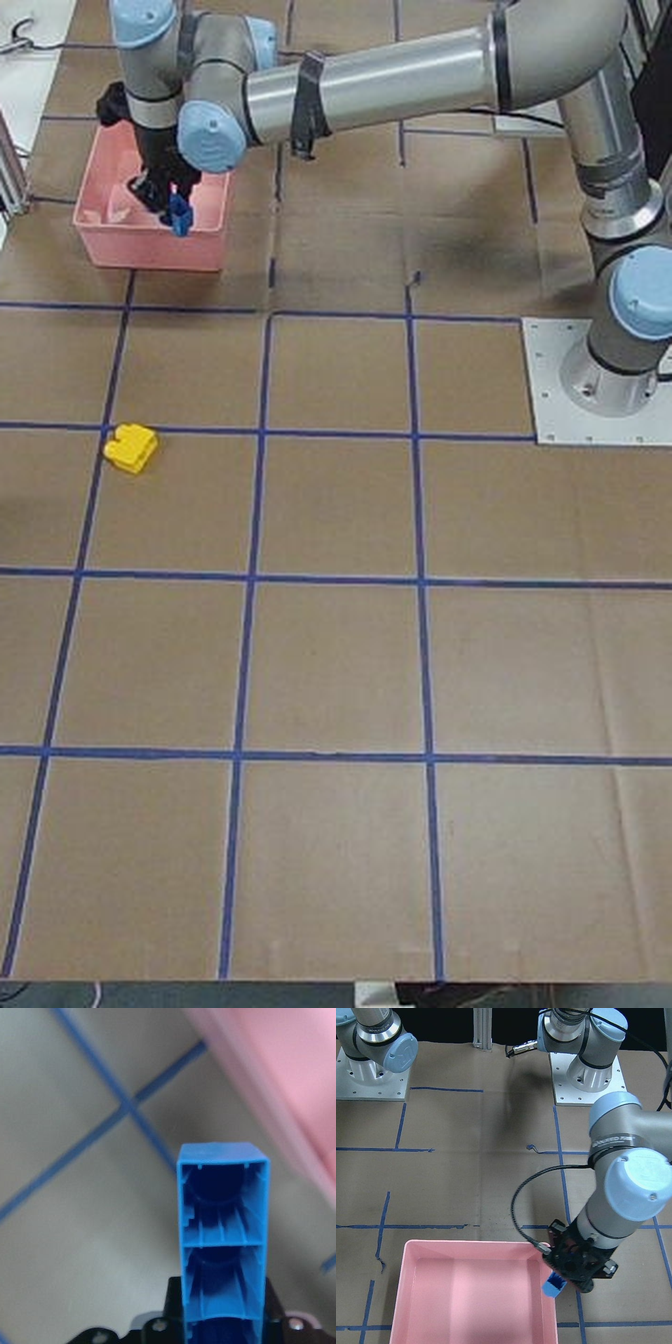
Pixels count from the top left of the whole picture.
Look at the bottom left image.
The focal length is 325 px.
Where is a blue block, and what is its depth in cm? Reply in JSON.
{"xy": [223, 1239], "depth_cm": 12.5}
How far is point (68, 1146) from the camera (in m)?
0.30
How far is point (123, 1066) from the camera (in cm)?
29.7
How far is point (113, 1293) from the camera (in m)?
0.32
